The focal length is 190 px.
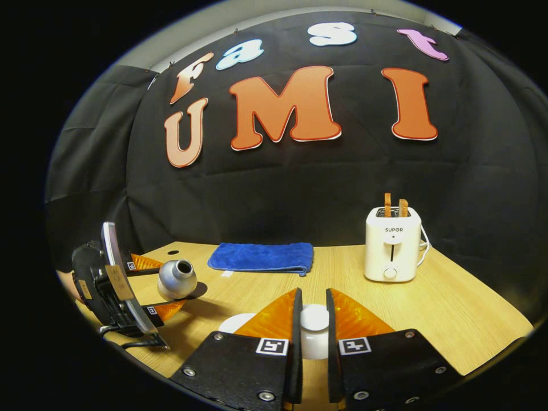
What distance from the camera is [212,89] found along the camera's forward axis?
1.987 feet

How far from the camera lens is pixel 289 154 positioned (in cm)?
56.0

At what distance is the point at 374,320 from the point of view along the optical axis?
0.252 ft

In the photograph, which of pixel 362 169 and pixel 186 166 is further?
pixel 186 166

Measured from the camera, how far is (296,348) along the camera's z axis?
6.5 cm

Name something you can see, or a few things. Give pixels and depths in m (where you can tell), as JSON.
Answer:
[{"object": "white toaster", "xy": [393, 245], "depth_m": 0.298}, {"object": "folded blue towel", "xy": [260, 257], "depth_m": 0.555}, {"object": "light wood-grain table", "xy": [458, 308]}]

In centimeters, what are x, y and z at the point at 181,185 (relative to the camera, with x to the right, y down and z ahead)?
(-42.7, -10.4, 74.9)

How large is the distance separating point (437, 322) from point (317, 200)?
505 millimetres

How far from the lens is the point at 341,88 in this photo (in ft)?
1.421

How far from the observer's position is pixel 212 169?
0.670 m

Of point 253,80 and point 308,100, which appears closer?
point 308,100

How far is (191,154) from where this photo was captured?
69.7cm

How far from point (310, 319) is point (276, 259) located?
1.451 ft

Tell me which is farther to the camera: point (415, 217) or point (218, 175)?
point (218, 175)

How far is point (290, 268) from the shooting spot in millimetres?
468

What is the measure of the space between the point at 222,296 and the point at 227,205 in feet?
1.302

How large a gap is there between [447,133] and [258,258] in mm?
761

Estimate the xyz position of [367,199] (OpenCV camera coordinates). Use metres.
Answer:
(0.289, -0.023, 0.511)
